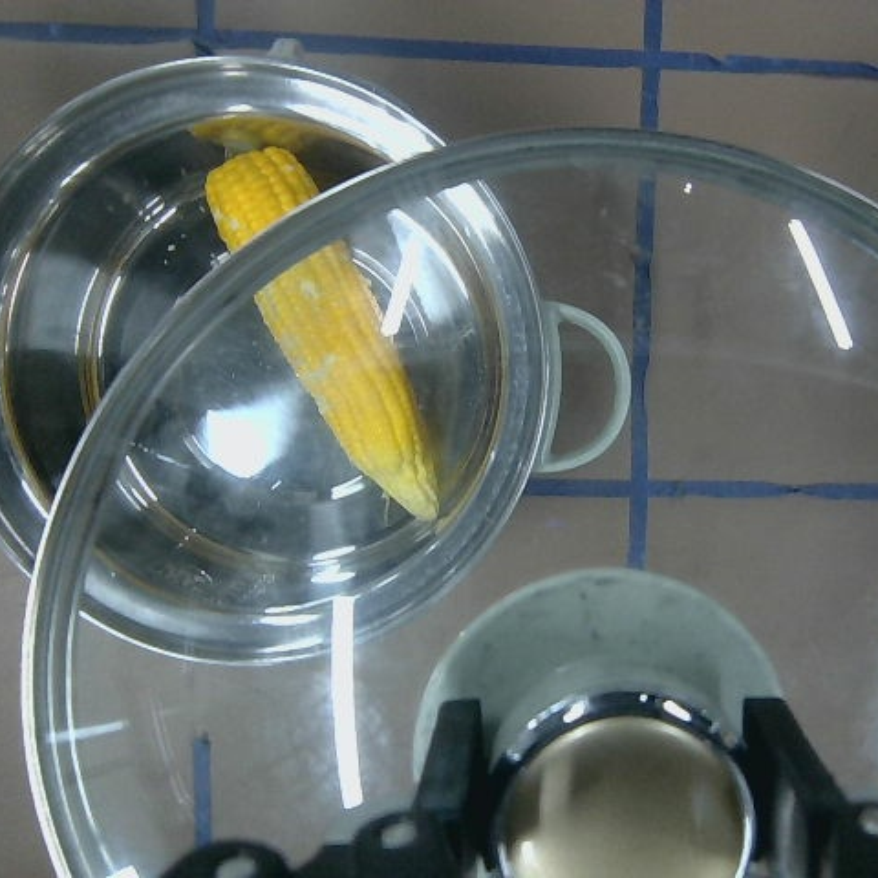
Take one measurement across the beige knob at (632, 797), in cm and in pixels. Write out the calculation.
Physical size ~ 3.7 cm
Edge pixels: (507, 797), (743, 797)
Size in pixels = 743 - 507 = 236 px
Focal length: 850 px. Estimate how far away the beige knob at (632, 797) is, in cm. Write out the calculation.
Depth = focal length * physical size / size in pixels = 850 * 3.7 / 236 = 13.3 cm
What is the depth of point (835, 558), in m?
0.495
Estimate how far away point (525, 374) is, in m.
0.359
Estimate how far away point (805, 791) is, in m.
0.123
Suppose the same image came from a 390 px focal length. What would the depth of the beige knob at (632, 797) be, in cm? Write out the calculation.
Depth = focal length * physical size / size in pixels = 390 * 3.7 / 236 = 6.1 cm
